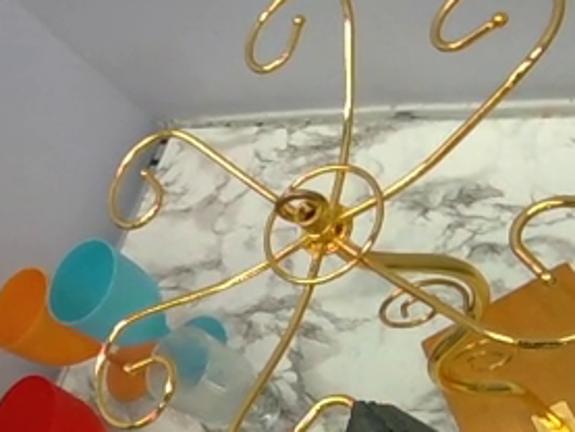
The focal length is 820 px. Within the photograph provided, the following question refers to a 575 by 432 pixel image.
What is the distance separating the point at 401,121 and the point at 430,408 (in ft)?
0.953

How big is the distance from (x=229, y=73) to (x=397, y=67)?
19.8cm

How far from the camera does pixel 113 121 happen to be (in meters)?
1.007

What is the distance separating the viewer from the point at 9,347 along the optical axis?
2.316 ft

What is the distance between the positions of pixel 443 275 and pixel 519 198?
0.310 meters

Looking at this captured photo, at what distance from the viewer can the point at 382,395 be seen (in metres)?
0.673

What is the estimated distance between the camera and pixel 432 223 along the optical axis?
2.410 feet

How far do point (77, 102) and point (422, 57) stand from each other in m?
0.419

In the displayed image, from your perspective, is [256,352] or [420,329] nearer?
[420,329]

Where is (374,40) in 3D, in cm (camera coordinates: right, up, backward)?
(7.3, 15.1, -75.7)

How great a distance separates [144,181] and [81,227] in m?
0.096

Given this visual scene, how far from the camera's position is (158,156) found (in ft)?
3.389

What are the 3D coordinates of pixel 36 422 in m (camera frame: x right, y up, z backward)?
(-0.210, -0.173, -0.650)

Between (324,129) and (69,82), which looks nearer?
(324,129)

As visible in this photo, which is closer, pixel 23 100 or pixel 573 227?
pixel 573 227

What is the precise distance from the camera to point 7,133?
0.893 meters

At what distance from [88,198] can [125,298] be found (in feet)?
1.088

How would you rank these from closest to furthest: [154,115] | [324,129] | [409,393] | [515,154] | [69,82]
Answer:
[409,393], [515,154], [324,129], [69,82], [154,115]

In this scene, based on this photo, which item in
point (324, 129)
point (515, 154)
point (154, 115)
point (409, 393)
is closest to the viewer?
point (409, 393)

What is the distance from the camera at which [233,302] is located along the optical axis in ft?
2.675

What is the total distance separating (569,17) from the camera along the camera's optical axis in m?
0.653

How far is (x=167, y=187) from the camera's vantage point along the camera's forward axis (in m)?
0.964

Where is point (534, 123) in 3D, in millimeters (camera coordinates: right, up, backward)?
(201, 74, -731)
